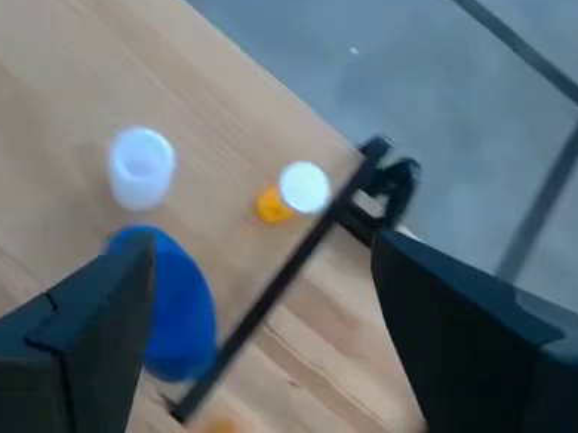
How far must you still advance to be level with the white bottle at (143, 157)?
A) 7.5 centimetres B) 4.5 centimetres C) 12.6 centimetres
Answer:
C
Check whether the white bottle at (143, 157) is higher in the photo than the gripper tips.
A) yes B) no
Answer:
A
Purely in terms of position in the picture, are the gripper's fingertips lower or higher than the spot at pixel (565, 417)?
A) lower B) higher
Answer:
B
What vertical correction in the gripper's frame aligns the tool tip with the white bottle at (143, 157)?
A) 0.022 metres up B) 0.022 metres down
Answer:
B
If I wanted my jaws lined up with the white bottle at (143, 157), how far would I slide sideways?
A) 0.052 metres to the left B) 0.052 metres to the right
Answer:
A
